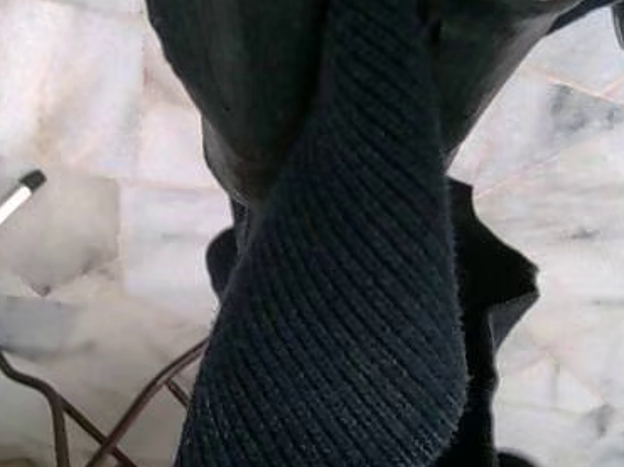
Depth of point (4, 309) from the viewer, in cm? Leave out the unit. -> 117.5
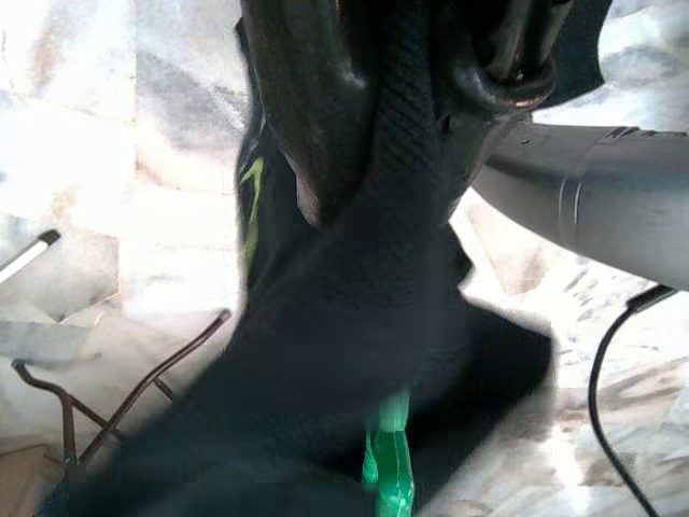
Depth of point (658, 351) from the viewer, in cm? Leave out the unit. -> 125.6
